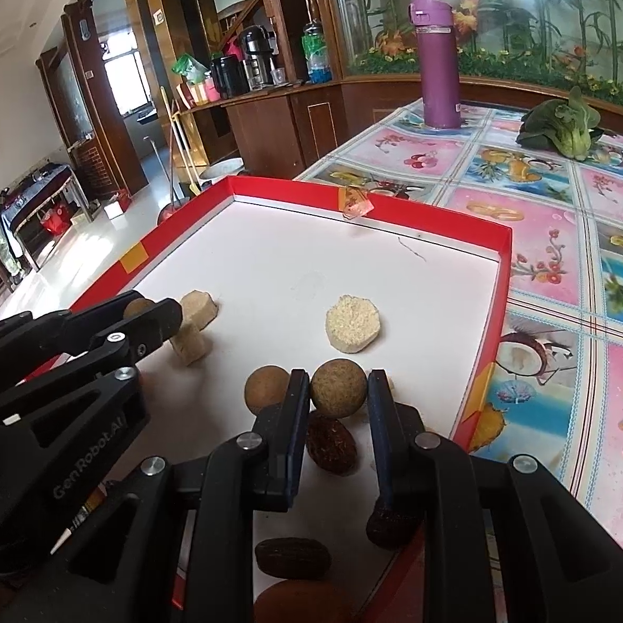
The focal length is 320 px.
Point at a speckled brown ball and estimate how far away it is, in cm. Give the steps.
Pixel: (340, 384)
Edges: (338, 359), (338, 418)
Size in the image = 418 − 359 = 59 px
True size ≈ 2.2 cm
Distance from the camera = focal length × true size ÷ size in the image = 320 × 2.2 ÷ 59 = 11.9 cm
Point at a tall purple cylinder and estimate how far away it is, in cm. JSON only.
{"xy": [436, 75], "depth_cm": 39.4}
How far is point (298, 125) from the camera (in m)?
1.326
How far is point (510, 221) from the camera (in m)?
0.245
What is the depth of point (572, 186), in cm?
27.8
